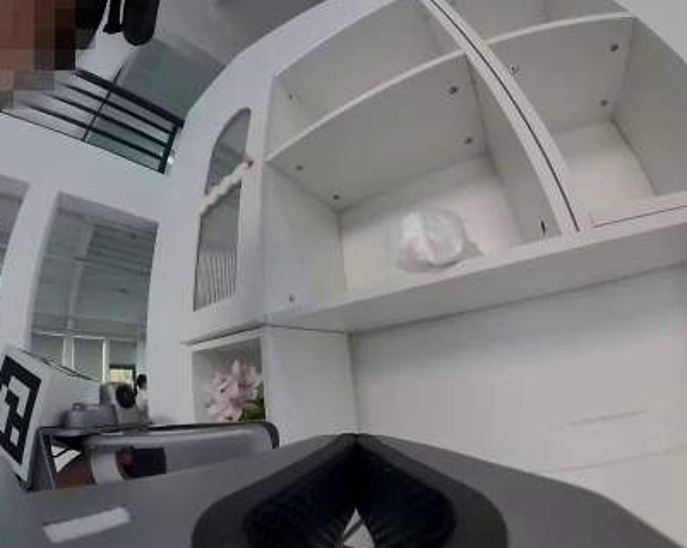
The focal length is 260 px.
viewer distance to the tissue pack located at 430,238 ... 249 mm
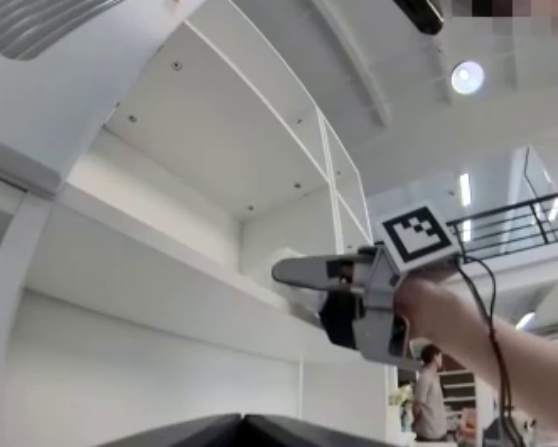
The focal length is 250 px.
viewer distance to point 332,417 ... 539 mm
